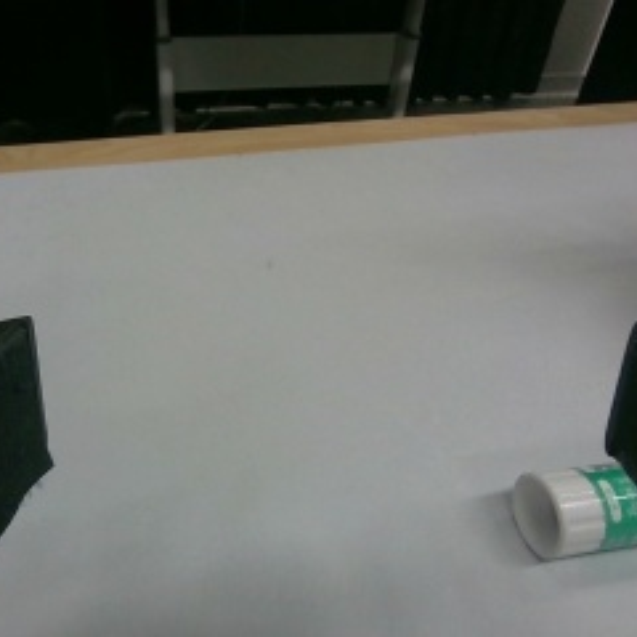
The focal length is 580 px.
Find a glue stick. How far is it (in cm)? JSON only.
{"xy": [582, 508], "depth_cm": 16.9}
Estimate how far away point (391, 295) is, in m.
0.29
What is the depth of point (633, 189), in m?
0.41
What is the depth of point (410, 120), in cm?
54.9
